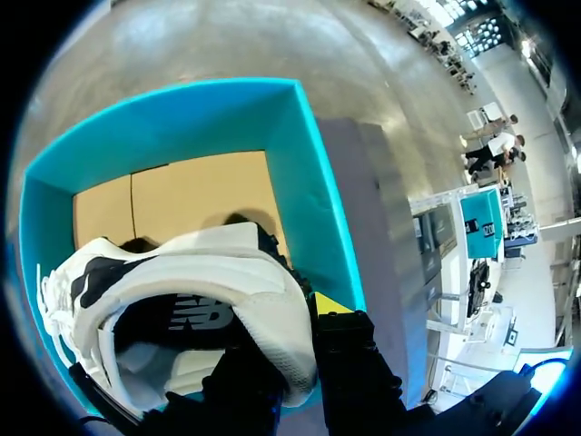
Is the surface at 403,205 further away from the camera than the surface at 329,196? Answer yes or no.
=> yes
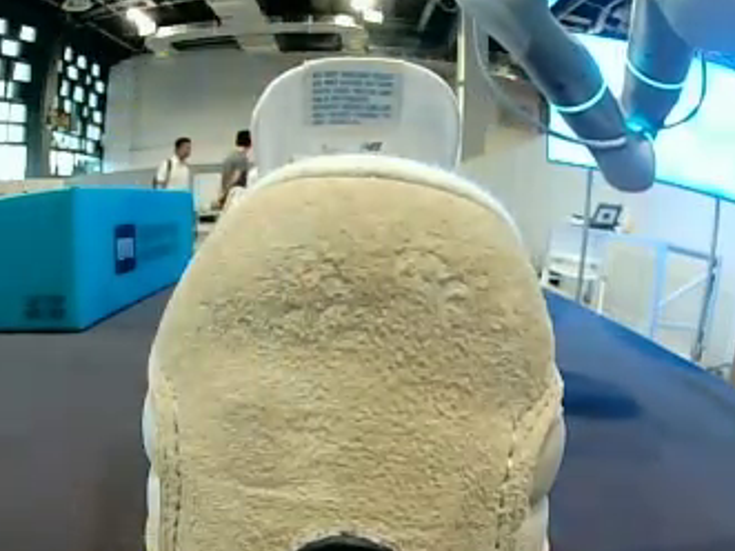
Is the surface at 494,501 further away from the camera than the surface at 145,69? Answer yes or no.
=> no
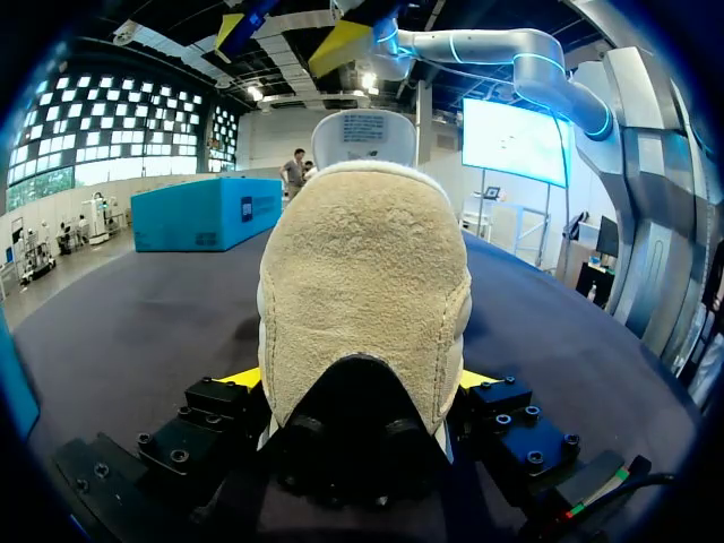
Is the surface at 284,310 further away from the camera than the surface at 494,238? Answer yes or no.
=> no
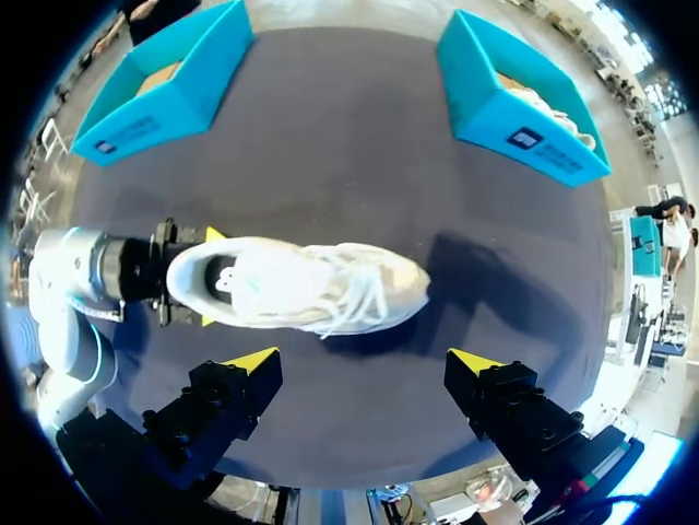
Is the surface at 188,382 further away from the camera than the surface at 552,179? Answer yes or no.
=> no
